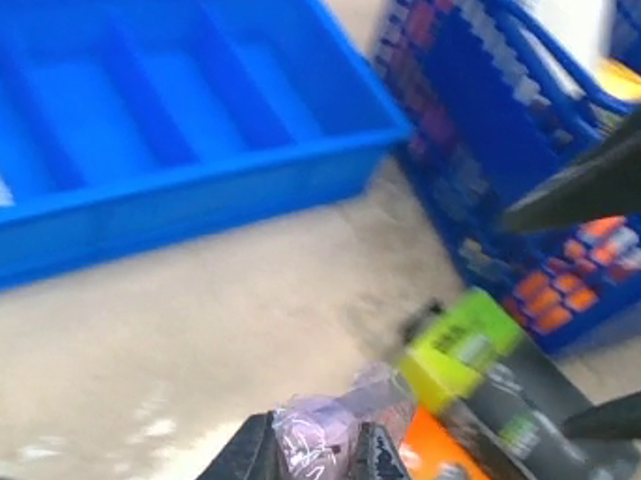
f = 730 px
What's the front-to-back distance from point (132, 456) to point (19, 132), relative to the camera?
Point (19, 132) is 109mm farther back.
What's the front-to-back distance from point (150, 203) to point (428, 255), relative to the camera?
Point (428, 255) is 149mm farther back.
From this vantage point, how far off is point (576, 394)?
Roughly 534mm.
Camera-to-point (462, 182) range?
Looks like 610mm.
Please compute the straight-line distance between point (462, 182) and point (132, 456).
Best guess: 338mm.
does point (8, 42) exceed 300mm in distance from the camera
Yes.
